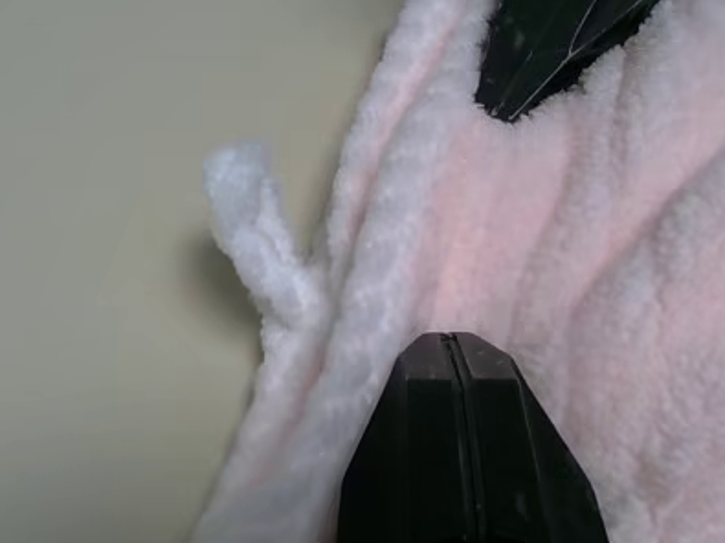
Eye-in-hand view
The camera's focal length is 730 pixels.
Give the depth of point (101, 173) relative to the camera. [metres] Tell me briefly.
The estimated depth of point (101, 173) from the camera is 0.161 metres.
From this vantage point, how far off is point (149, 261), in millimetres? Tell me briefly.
Relative to the camera, point (149, 261) sits at a depth of 147 millimetres.
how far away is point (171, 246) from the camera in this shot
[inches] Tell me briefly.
Seen from the camera, point (171, 246) lies at a depth of 5.9 inches.
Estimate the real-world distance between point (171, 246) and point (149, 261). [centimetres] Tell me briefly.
As the crow flies, point (171, 246) to point (149, 261) is 0.5 centimetres.
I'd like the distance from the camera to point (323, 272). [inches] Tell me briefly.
Point (323, 272) has a depth from the camera of 4.8 inches.
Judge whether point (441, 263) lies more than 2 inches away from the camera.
Yes.
